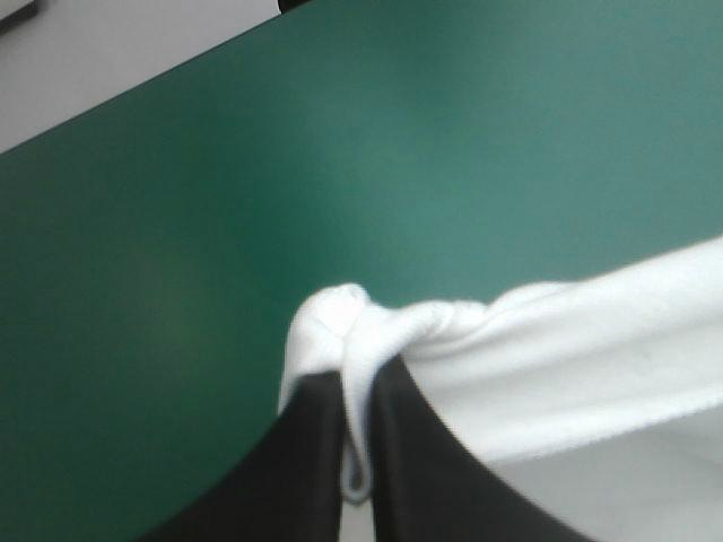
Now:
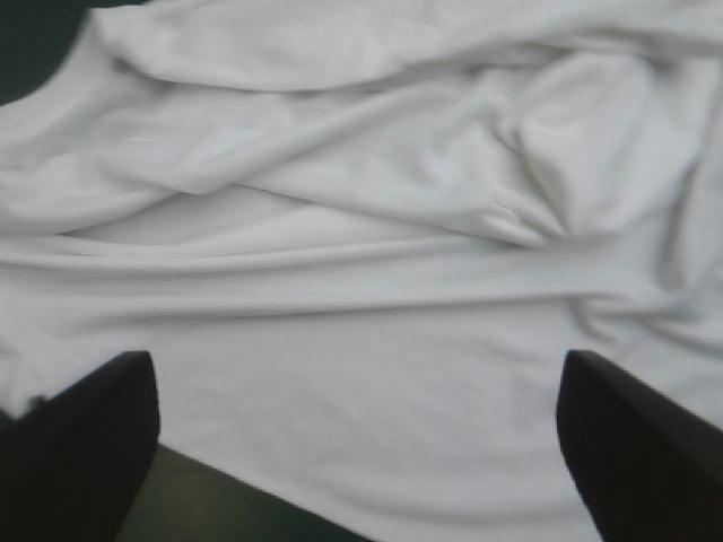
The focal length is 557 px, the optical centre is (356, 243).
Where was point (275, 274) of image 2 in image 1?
out of view
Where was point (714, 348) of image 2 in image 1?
out of view
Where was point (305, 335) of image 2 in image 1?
out of view
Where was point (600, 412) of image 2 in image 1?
on the gripper
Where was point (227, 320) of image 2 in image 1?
out of view
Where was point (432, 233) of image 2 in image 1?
out of view
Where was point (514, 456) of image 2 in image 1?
out of view
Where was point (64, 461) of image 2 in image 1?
on the gripper
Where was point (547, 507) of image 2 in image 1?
out of view
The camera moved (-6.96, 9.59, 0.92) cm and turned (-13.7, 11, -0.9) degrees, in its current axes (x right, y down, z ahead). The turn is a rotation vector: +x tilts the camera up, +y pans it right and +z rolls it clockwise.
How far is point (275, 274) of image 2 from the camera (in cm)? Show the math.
Same point in image 1: out of view, so can't triangulate
Estimated depth ≈ 33.2 cm
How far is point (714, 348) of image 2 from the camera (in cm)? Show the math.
Same point in image 1: out of view, so can't triangulate
Estimated depth ≈ 31.2 cm
